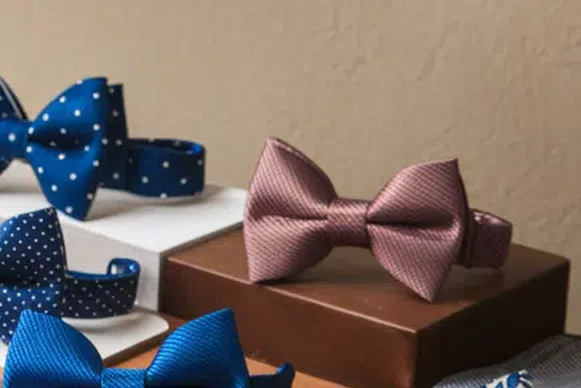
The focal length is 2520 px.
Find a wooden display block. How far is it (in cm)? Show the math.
Pixel: (375, 314)
Endpoints: (161, 302), (563, 327)
Size in pixels = sqrt((563 - 161)^2 + (327 - 302)^2) = 403 px
True size ≈ 20.7 cm
Depth = focal length * true size / size in pixels = 2520 * 20.7 / 403 = 129.4 cm
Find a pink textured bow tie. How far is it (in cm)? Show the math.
Pixel: (379, 226)
Endpoints: (244, 210), (509, 236)
Size in pixels = sqrt((509 - 244)^2 + (236 - 210)^2) = 266 px
True size ≈ 13.7 cm
Depth = focal length * true size / size in pixels = 2520 * 13.7 / 266 = 129.8 cm
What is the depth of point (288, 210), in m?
1.310
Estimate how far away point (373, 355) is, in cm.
126.6
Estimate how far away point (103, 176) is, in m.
1.403
